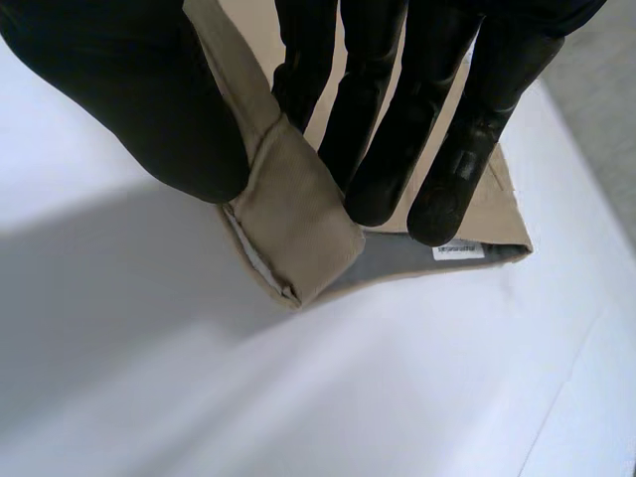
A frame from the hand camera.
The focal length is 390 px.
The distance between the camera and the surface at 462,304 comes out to 31.9 centimeters.
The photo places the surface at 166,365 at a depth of 18.5 centimeters.
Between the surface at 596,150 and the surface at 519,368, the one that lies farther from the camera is the surface at 596,150.
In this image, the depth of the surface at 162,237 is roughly 20.2 centimeters.
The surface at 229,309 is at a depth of 21.0 centimeters.
